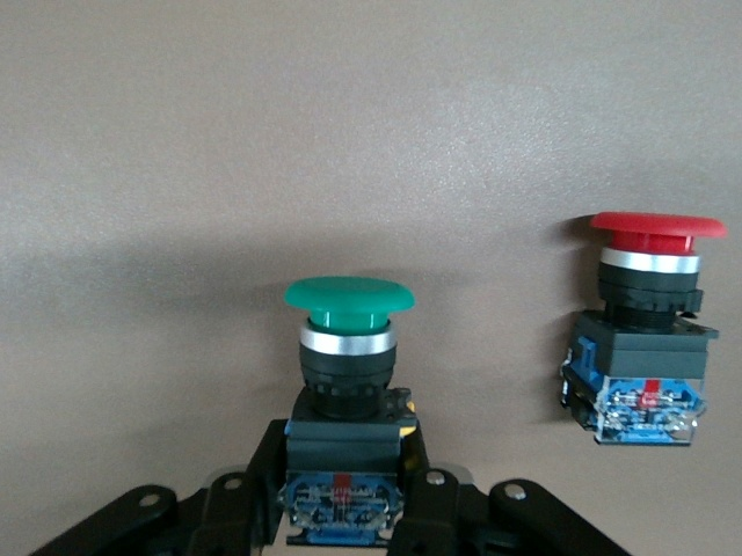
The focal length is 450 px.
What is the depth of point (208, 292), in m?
0.166
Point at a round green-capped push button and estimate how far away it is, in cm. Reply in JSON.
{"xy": [349, 306], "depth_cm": 12.4}
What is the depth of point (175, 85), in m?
0.154
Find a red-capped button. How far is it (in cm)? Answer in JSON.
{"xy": [640, 232], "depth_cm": 14.0}
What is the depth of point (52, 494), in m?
0.176
